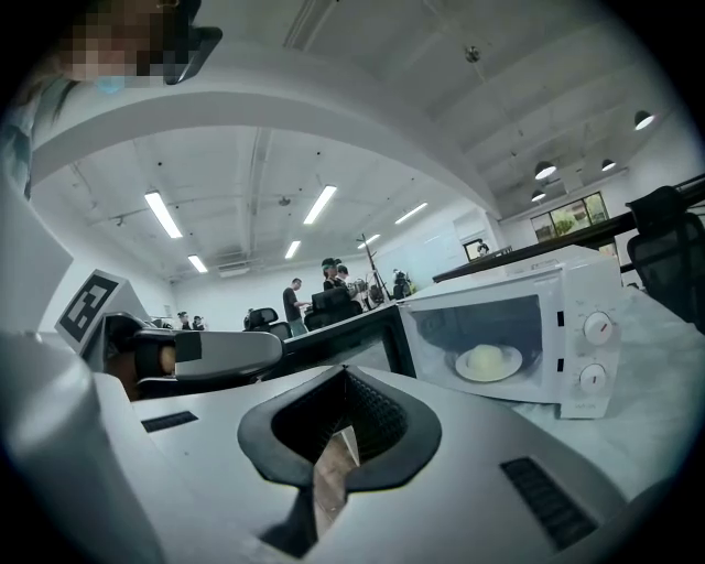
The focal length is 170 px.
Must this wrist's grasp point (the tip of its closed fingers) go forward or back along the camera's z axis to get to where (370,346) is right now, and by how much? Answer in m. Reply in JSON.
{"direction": "forward", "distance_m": 0.263}

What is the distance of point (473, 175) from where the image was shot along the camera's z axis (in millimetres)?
2547

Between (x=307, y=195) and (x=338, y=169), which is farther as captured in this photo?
(x=307, y=195)

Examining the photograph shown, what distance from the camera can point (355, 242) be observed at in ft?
18.915

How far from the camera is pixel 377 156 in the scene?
283.8 cm

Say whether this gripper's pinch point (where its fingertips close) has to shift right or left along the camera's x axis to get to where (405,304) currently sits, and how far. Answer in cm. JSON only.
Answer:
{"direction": "right", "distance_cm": 14.5}

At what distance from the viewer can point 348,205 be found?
4161 millimetres

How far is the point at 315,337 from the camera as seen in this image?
322 mm

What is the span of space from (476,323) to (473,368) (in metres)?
0.226

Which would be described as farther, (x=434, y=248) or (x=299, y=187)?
(x=434, y=248)

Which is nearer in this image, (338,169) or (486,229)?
(338,169)

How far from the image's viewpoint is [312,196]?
3.466 metres

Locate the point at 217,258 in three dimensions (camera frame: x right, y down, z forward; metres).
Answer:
(-3.849, -0.626, 4.053)

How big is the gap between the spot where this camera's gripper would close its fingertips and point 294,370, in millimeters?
269

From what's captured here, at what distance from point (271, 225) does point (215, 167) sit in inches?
84.55

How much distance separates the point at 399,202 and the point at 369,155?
2079 millimetres

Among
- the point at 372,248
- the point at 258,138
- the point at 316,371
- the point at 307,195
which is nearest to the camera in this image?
the point at 316,371

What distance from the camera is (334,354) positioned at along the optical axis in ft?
1.106

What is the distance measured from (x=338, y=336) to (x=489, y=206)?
480.3cm

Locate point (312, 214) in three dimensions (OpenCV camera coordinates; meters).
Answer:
(-0.736, -1.288, 3.080)

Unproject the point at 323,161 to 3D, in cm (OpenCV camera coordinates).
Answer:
(-48.9, -219.1, 265.9)

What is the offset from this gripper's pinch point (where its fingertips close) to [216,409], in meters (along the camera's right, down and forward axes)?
(-0.045, -0.002, -0.062)

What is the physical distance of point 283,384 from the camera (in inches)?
2.86

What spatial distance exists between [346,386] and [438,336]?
1.603ft

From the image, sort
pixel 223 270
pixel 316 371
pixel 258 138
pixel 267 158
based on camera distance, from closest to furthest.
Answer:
pixel 316 371, pixel 258 138, pixel 267 158, pixel 223 270

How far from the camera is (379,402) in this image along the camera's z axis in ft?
0.234

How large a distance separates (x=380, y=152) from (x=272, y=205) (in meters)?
2.886
